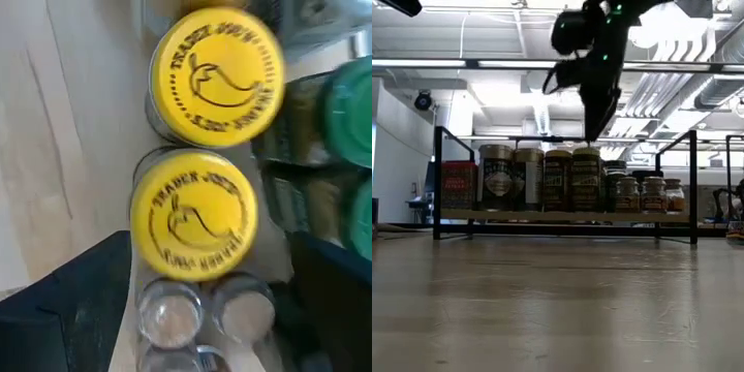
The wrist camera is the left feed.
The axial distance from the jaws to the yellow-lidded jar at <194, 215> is 0.6 inches.
